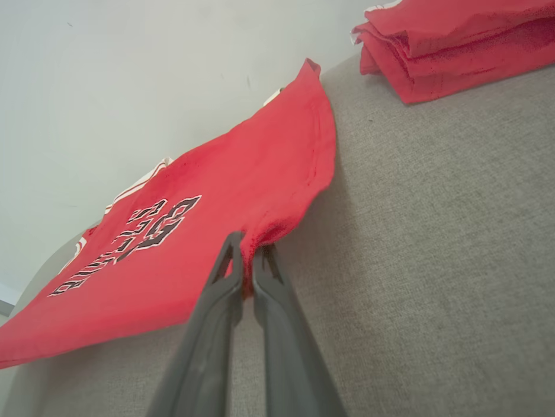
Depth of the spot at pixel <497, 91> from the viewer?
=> 164 mm
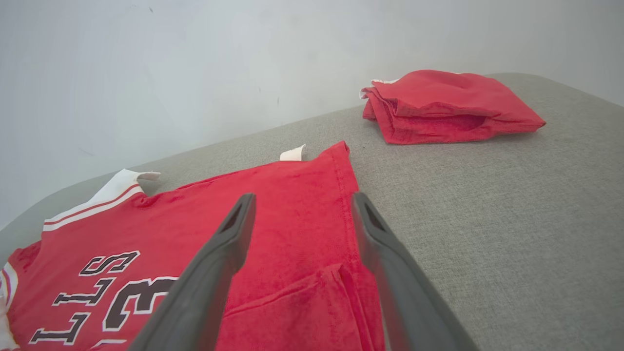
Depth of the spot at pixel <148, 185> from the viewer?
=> 303 mm
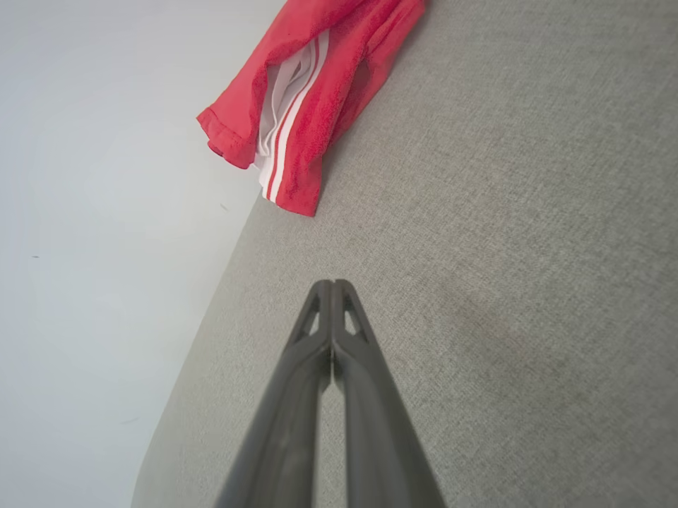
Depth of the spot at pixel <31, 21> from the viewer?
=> 404 mm
